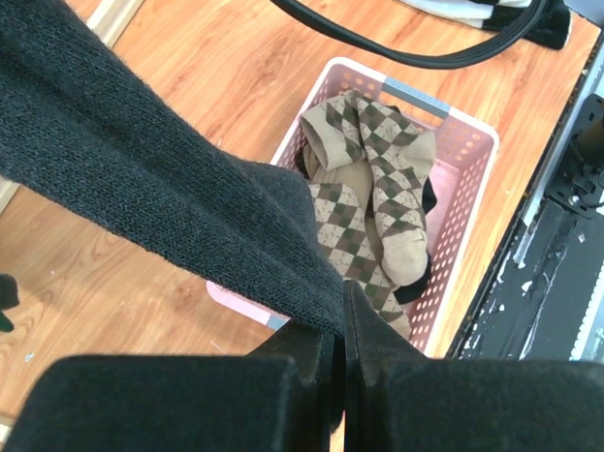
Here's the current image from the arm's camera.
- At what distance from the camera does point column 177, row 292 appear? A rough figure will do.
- 452 mm.
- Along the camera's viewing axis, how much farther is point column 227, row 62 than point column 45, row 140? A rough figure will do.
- 475 mm.
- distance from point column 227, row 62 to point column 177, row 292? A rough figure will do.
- 298 mm.
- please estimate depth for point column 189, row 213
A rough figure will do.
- 85 mm.
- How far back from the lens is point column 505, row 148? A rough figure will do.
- 542 mm.
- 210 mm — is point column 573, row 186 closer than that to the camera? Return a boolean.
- False
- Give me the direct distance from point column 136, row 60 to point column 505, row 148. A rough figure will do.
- 489 mm.
